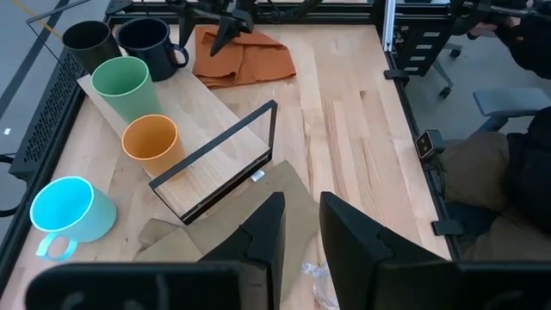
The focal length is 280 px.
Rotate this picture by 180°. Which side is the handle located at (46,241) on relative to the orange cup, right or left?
right

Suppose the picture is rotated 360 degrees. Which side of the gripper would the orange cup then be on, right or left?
left

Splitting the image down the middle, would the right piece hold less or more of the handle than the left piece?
less

